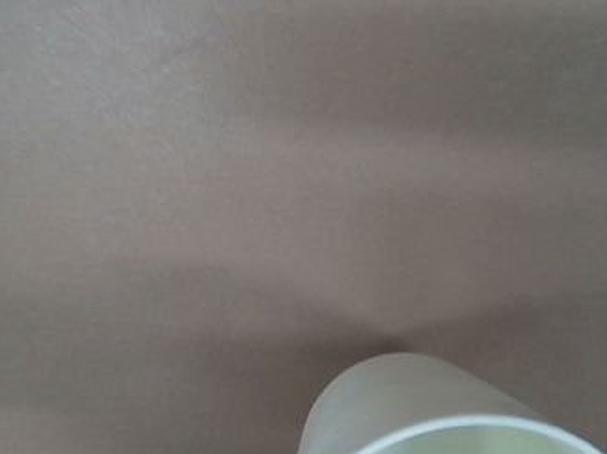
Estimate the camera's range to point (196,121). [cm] 21.6
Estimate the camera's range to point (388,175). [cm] 21.7
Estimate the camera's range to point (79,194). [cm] 22.1
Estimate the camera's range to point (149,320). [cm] 22.9
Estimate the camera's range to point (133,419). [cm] 23.7
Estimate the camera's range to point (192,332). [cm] 23.0
